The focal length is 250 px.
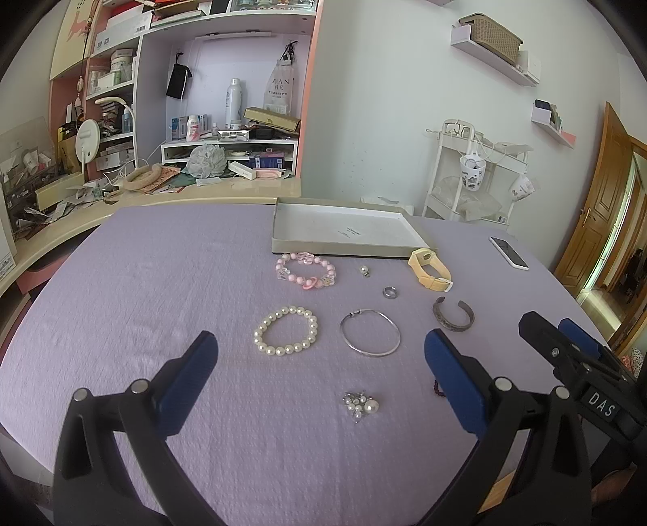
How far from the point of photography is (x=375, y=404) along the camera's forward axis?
0.661ft

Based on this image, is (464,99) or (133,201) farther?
(464,99)

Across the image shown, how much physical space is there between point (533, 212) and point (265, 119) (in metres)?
1.691

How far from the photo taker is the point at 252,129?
0.699 metres

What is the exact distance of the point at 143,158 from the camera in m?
0.670

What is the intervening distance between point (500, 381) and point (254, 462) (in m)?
0.187

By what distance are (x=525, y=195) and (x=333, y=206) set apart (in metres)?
0.886

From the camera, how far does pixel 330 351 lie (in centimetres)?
25.4

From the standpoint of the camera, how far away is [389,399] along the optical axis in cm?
21.1

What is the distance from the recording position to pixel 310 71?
57.9 cm

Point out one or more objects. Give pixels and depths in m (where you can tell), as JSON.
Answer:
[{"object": "yellow watch", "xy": [430, 269]}, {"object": "small ring", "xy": [390, 292]}, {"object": "pink bead bracelet", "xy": [306, 270]}, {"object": "white pearl bracelet", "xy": [286, 331]}, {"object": "empty grey tray", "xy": [348, 234], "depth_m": 0.473}, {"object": "thin silver bangle", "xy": [370, 333]}]

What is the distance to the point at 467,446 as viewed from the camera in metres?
0.163

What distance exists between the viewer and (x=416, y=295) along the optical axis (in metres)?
0.348

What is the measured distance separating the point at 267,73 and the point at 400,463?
43.41 inches

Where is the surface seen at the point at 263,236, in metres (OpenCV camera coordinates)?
(-0.104, -0.050, 0.432)

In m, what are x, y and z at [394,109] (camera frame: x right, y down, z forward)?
(0.301, -0.650, 0.864)

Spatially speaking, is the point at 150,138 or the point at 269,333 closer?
the point at 269,333

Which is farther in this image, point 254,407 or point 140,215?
point 140,215
